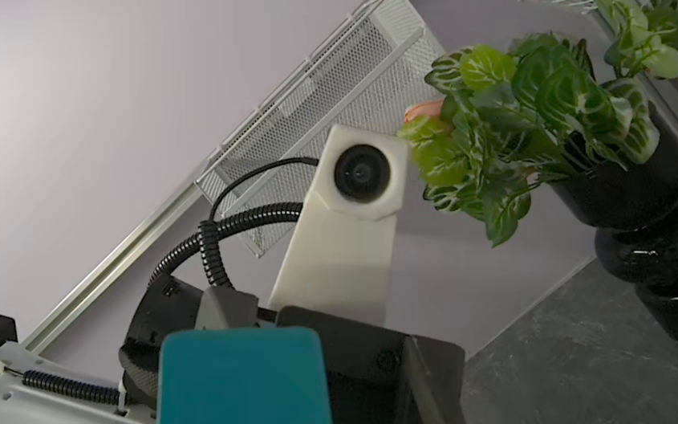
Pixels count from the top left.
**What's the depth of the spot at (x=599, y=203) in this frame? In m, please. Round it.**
0.48

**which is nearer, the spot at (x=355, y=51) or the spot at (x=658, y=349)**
spot at (x=658, y=349)

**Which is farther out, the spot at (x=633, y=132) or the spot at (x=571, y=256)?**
spot at (x=571, y=256)

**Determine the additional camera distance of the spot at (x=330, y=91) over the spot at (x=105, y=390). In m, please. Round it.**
0.36

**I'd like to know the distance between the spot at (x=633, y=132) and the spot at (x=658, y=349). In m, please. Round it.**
0.23

